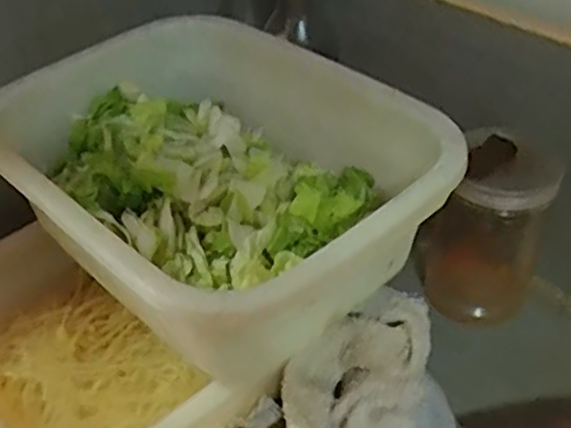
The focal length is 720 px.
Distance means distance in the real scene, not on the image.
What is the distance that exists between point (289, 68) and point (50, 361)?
0.271 m

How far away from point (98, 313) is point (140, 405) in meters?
0.089

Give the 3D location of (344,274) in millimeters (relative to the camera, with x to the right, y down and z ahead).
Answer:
(31, 32, 376)

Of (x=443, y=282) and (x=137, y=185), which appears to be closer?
(x=137, y=185)

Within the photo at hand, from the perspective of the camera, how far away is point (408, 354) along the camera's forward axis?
1.551ft

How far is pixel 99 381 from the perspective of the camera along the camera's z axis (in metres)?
0.490

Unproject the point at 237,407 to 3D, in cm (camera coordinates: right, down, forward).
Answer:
(-3.1, 12.8, 46.5)

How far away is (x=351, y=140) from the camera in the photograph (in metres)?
0.519

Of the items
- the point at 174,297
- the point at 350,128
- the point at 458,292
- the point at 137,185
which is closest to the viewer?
the point at 174,297

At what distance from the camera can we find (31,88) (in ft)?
1.644

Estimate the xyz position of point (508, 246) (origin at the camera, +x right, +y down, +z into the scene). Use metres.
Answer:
(0.166, 0.024, 0.547)

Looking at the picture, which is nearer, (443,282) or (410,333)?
(410,333)

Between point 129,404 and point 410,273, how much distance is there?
0.270m

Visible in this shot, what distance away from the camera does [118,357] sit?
0.509 metres

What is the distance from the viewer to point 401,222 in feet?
1.284

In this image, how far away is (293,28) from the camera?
62.3 centimetres

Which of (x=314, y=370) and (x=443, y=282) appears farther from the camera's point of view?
(x=443, y=282)

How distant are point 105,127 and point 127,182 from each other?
92 millimetres

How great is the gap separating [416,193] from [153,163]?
181mm

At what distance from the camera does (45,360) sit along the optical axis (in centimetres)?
49.5

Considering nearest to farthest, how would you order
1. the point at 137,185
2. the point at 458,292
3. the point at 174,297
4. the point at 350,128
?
the point at 174,297 < the point at 137,185 < the point at 350,128 < the point at 458,292

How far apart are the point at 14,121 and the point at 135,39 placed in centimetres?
11.7

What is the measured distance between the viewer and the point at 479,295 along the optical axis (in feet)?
1.882
